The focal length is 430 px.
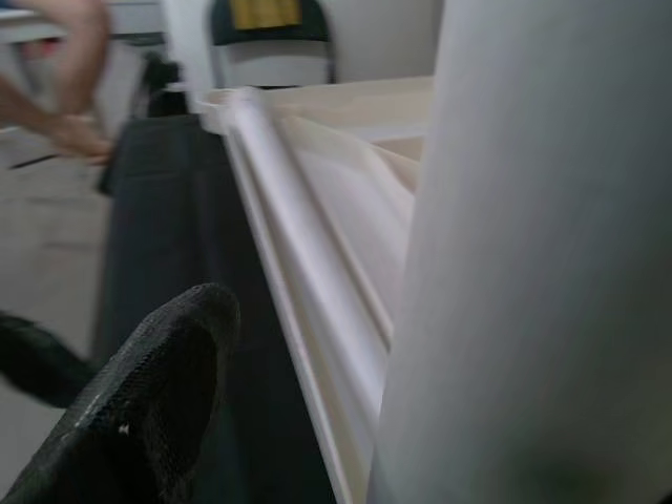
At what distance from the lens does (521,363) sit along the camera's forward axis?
0.218ft

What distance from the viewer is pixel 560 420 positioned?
70 mm

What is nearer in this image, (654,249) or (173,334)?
(654,249)

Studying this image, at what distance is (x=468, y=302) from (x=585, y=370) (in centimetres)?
1.9

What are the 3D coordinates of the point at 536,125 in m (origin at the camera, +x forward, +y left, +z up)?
(0.063, -0.030, 0.018)

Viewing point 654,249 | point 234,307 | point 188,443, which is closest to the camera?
point 654,249

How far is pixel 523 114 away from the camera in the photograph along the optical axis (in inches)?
2.53

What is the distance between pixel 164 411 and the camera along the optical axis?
0.065m

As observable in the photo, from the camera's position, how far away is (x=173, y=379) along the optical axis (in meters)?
0.068

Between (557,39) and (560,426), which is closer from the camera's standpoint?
(557,39)

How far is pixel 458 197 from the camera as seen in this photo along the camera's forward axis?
2.52 inches

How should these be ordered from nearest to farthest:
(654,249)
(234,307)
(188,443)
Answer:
1. (654,249)
2. (188,443)
3. (234,307)

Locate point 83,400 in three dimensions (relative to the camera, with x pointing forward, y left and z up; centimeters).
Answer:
(6.3, 3.8, -2.3)

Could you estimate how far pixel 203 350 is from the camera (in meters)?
0.076

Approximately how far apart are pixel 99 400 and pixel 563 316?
67 millimetres

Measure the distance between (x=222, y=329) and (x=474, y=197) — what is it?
0.055 m

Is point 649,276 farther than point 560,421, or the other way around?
point 560,421

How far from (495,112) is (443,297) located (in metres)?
0.029

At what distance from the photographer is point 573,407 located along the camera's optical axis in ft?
0.224

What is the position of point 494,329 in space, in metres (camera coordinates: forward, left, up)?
(0.065, -0.024, -0.013)

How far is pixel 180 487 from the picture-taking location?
2.63 inches

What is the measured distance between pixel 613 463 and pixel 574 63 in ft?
0.221

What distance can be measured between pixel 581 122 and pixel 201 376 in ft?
0.229
